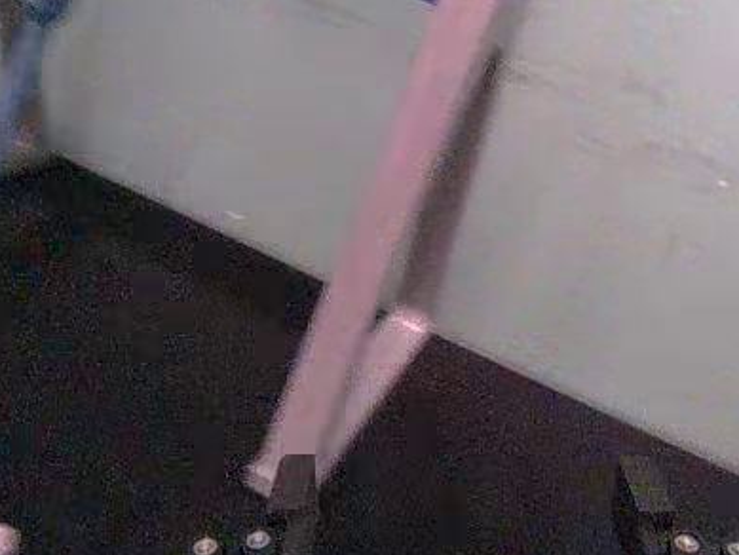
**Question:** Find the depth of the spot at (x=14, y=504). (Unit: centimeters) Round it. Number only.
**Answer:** 29

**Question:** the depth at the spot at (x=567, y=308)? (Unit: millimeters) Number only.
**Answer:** 427

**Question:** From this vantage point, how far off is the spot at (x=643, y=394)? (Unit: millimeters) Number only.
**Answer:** 429

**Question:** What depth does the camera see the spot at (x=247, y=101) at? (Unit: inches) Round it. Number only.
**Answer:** 18

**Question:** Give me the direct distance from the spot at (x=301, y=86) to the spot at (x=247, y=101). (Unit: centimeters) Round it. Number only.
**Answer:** 4

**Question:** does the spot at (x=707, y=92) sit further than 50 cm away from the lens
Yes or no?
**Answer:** no

